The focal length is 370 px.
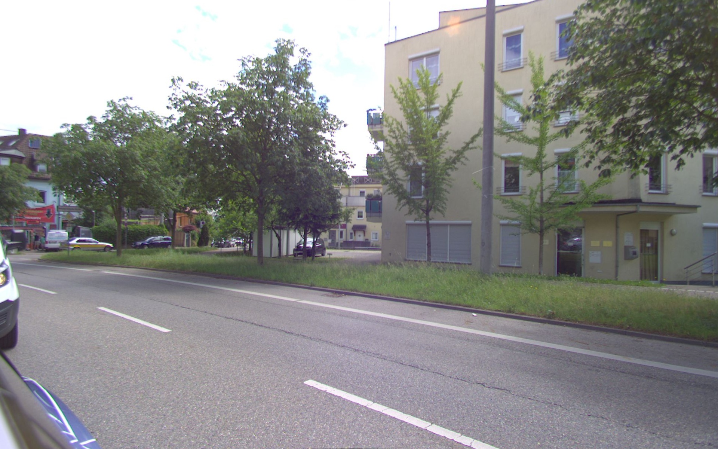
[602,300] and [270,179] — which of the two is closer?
[602,300]

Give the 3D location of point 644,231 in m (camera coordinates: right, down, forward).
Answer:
(12.20, 0.32, 15.63)

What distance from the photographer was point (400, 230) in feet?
66.9

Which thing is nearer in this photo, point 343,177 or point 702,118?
point 702,118

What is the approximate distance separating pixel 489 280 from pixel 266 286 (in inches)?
257

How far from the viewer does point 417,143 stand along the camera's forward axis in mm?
16495

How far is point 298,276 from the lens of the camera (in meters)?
11.9

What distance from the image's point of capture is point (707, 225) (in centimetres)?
1572

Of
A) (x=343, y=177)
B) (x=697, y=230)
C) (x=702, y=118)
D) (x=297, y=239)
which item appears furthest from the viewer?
(x=297, y=239)

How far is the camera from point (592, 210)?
14.4 meters

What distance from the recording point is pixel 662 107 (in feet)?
19.9

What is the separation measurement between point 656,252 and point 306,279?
14597mm

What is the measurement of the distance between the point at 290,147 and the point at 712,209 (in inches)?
698

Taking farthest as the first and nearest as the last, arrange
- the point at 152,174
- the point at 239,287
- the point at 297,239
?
the point at 297,239 → the point at 152,174 → the point at 239,287

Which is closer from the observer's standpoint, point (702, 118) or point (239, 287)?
point (702, 118)

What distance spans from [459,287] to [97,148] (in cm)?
1796

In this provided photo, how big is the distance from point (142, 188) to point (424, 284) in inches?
729

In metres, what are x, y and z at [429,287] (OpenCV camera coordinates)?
(1.98, 1.63, 9.70)

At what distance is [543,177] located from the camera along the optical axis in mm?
13381

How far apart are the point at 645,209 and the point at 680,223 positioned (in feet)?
11.6

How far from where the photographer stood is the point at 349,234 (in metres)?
51.3

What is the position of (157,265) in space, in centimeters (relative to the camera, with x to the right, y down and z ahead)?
(-896, 188, 1706)

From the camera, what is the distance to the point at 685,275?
1553 cm
